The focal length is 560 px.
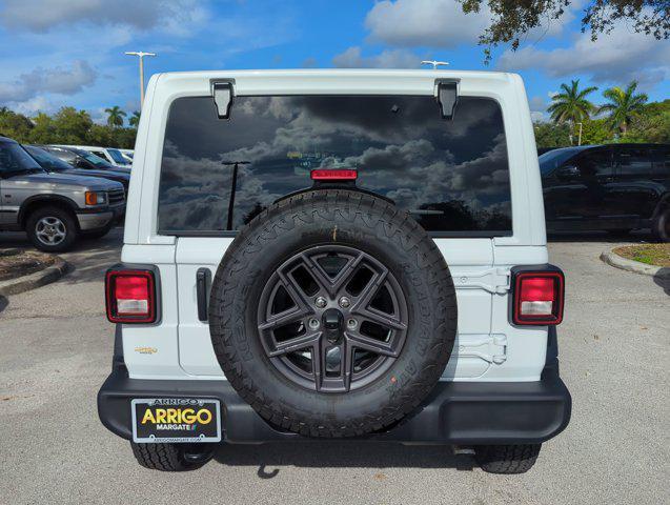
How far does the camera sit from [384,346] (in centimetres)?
224

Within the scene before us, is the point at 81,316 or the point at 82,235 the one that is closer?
the point at 81,316

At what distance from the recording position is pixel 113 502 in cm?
273

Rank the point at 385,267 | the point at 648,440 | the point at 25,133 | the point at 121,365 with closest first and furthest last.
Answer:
1. the point at 385,267
2. the point at 121,365
3. the point at 648,440
4. the point at 25,133

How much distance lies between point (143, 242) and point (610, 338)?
4.54 metres

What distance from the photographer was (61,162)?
462 inches

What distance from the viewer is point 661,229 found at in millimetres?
10328

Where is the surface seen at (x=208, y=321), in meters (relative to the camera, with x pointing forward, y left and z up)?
(2.26, 0.51, -0.28)

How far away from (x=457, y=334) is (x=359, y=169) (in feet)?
2.73

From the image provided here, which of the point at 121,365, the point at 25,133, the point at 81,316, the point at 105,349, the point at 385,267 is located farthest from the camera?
the point at 25,133

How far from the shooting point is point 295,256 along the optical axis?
2.18 metres

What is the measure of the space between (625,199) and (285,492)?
956cm

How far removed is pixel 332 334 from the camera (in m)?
2.24

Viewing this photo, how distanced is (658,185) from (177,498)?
34.3 ft

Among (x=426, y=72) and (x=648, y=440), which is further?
(x=648, y=440)

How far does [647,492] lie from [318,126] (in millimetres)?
2437

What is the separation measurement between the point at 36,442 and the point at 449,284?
2.73m

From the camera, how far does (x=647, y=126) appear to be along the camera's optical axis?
143 ft

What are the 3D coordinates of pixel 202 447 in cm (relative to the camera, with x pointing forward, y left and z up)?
(292, 70, -103)

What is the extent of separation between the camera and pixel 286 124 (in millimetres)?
2461

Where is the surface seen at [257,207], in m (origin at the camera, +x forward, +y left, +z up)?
(2.44, 0.34, 0.20)

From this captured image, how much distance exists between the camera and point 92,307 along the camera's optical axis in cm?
626

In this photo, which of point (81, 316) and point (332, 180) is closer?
point (332, 180)
